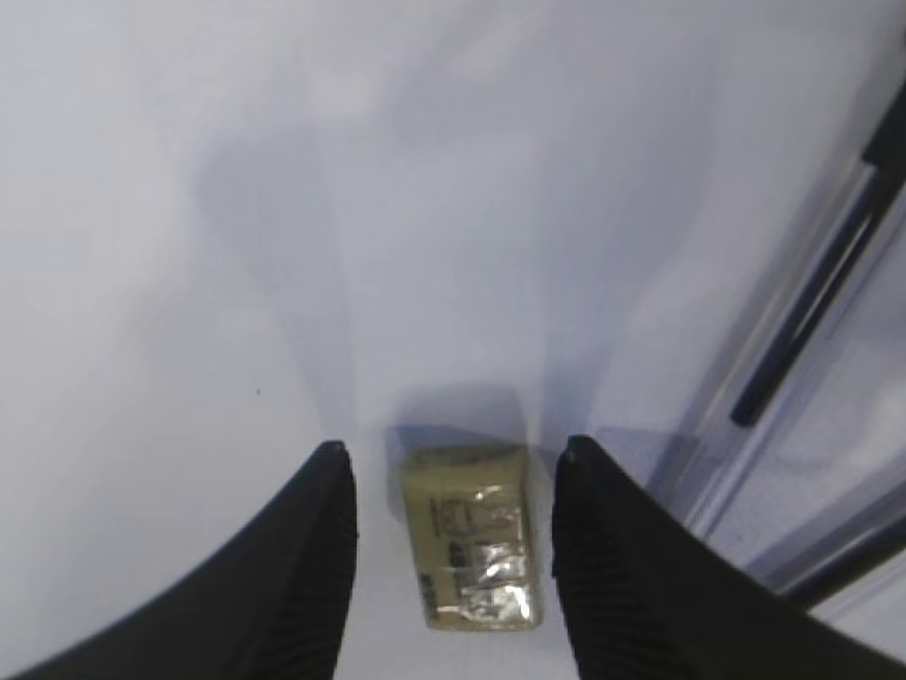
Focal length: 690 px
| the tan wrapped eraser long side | 3.3 cm |
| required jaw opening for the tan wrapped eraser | 2.2 cm |
